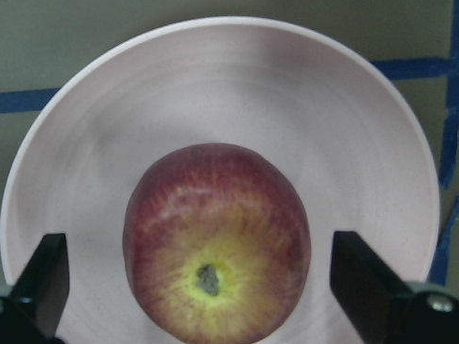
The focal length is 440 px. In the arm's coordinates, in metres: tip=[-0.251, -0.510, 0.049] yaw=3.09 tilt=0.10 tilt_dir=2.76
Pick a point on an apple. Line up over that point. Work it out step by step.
Apple: at (215, 256)
Where the gripper would land: (198, 243)
Error right in the picture ≈ 0.004 m
Error up in the picture ≈ 0.001 m
Picture right, in the arm's axes = (cos(yaw), sin(yaw)) = (cos(3.09), sin(3.09)) = (-0.999, 0.052)
Picture up, in the arm's axes = (-sin(yaw), cos(yaw)) = (-0.052, -0.999)
Move = error right × picture right + error up × picture up = 0.004 × (-0.999, 0.052) + 0.001 × (-0.052, -0.999) = (-0.004, -0.001) m
New position = tip + move = (-0.251, -0.510) + (-0.004, -0.001) = (-0.255, -0.511) m
Length of the move = √((-0.004)² + (-0.001)²) = 0.004 m
Lined up before the move (within 0.02 m)? 0.004 < 0.02, so yes
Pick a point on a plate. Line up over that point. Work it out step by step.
Plate: at (234, 73)
Where the gripper would land: (198, 243)
Error right in the picture ≈ 0.023 m
Error up in the picture ≈ 0.056 m
Picture right, in the arm's axes = (cos(yaw), sin(yaw)) = (cos(3.09), sin(3.09)) = (-0.999, 0.052)
Picture up, in the arm's axes = (-sin(yaw), cos(yaw)) = (-0.052, -0.999)
Move = error right × picture right + error up × picture up = 0.023 × (-0.999, 0.052) + 0.056 × (-0.052, -0.999) = (-0.026, -0.055) m
New position = tip + move = (-0.251, -0.510) + (-0.026, -0.055) = (-0.277, -0.565) m
Length of the move = √((-0.026)² + (-0.055)²) = 0.061 m
Lined up before the move (within 0.02 m)? 0.061 ≥ 0.02, so no
